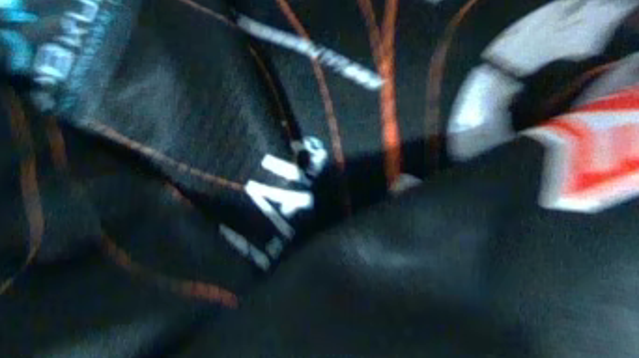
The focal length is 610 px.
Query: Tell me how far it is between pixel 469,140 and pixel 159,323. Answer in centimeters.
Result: 6.9
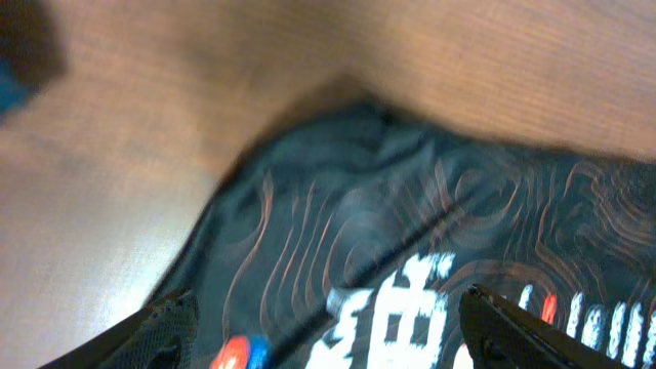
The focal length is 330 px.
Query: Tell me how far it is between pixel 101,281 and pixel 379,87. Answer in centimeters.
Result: 20.9
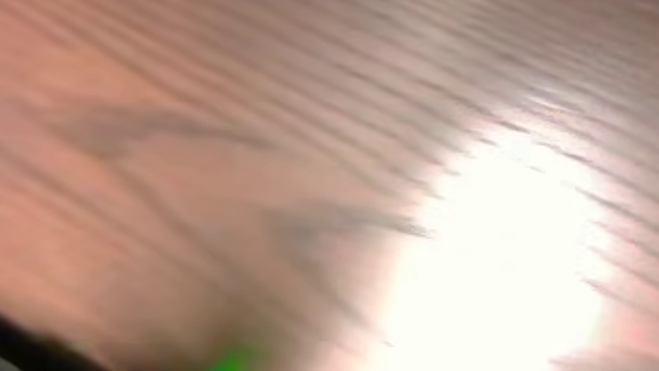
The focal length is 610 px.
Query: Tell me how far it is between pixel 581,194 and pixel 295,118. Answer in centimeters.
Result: 9.4
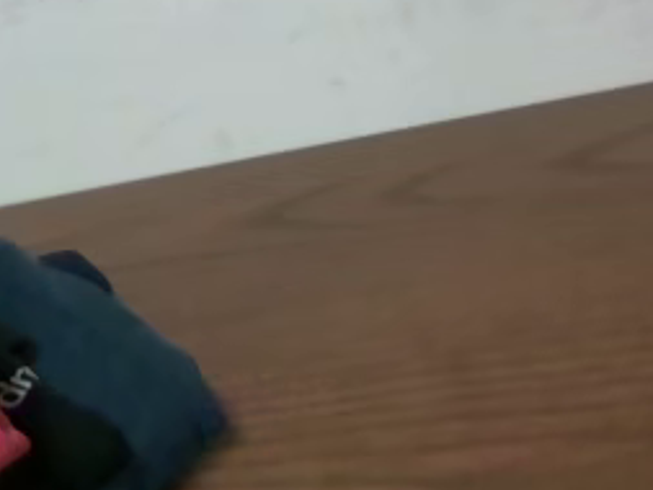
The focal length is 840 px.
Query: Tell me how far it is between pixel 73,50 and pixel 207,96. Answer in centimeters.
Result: 9.5
